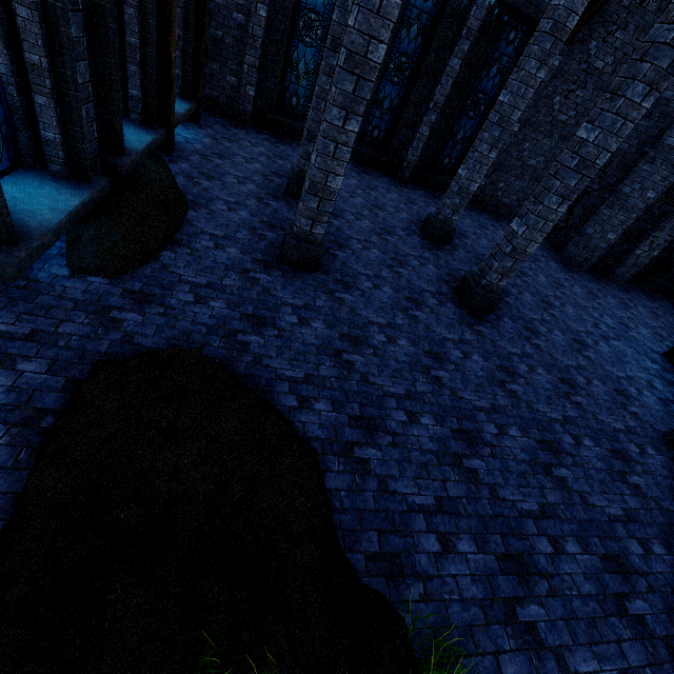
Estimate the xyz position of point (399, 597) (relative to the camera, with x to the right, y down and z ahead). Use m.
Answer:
(0.55, 2.31, 2.98)

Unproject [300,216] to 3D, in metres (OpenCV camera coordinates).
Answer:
(-0.61, -2.01, 5.62)

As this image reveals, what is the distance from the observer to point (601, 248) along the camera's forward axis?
39.3 ft

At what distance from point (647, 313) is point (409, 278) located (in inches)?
394

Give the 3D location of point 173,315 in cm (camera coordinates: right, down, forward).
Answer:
(-214, -28, 439)

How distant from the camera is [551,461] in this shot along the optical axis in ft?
15.9

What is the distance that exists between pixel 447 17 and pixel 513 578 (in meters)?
13.6

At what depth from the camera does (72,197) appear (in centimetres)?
441

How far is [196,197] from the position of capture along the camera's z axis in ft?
22.2

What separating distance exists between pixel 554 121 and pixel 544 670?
15.2 m

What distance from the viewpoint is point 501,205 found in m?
14.1

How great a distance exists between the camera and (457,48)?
34.0 feet

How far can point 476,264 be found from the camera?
9.38 metres

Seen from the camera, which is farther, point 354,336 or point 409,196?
point 409,196

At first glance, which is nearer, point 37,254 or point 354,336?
point 37,254

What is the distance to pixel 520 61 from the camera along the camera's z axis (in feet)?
23.5

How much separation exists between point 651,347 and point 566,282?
2.88m

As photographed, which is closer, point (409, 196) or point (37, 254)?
point (37, 254)

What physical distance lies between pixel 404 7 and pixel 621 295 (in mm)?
11848

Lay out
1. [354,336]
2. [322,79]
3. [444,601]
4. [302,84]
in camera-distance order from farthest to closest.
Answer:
[302,84] → [322,79] → [354,336] → [444,601]

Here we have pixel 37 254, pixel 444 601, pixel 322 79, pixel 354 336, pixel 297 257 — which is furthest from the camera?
pixel 322 79

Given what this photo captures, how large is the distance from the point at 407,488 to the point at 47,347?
4124 millimetres

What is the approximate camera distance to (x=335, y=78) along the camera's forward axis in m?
4.47
